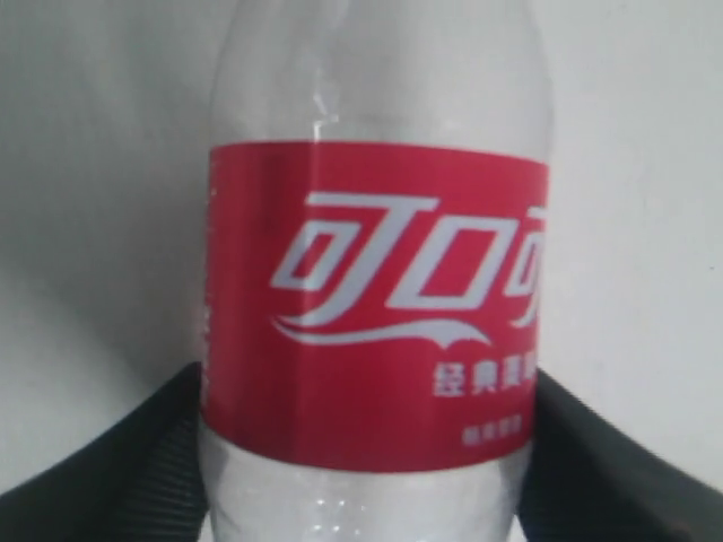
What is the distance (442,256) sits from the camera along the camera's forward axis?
0.262 feet

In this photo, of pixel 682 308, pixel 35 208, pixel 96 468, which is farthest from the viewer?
pixel 682 308

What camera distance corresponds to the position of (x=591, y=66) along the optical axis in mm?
169

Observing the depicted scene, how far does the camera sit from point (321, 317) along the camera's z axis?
0.079 meters

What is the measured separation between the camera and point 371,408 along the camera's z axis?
7.9 centimetres

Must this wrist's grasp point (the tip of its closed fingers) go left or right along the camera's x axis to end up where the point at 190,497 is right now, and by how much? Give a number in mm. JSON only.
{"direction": "left", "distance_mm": 34}

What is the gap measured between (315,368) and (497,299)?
2.9cm

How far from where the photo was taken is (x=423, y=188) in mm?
78

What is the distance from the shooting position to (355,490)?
0.263ft

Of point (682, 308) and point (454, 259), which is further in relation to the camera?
point (682, 308)

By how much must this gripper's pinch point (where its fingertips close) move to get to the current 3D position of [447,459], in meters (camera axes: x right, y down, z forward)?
(0.011, -0.003, -0.038)

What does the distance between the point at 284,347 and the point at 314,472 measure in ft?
0.060

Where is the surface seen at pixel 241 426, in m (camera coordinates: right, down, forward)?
(-0.018, 0.027, 0.085)

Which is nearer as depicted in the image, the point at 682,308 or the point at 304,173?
the point at 304,173

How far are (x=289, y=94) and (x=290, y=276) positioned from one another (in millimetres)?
27

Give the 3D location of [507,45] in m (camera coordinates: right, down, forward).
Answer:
(0.041, -0.057, 0.156)

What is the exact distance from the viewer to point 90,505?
0.229 ft

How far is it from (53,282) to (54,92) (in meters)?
0.039

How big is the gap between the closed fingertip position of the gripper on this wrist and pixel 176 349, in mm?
45

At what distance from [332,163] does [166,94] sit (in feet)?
0.210

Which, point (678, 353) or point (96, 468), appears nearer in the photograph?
point (96, 468)

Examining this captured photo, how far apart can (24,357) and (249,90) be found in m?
0.075

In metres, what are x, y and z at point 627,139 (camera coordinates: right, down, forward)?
(0.084, -0.034, 0.176)

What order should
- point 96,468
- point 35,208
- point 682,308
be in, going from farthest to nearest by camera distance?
point 682,308 → point 35,208 → point 96,468

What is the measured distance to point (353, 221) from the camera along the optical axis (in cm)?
7.8

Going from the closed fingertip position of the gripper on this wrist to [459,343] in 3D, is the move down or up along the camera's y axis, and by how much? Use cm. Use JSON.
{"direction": "up", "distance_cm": 2.0}

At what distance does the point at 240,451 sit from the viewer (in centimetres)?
8.6
